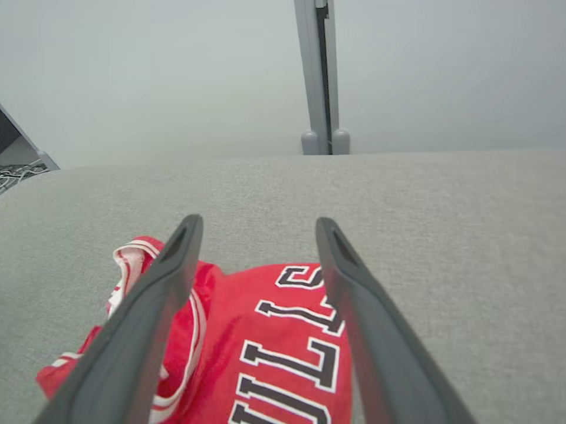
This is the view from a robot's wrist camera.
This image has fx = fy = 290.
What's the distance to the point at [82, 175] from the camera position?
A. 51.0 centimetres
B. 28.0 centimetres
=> A
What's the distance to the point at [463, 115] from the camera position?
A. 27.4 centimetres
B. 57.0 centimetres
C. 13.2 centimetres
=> B
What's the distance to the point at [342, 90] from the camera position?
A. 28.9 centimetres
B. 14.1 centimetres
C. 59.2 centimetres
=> C
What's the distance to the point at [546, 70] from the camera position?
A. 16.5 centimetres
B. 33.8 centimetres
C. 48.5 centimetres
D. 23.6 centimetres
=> C
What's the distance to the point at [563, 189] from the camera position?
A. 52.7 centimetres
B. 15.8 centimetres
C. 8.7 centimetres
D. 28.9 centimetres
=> D
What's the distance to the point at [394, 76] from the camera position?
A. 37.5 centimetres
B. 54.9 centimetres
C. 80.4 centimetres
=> B
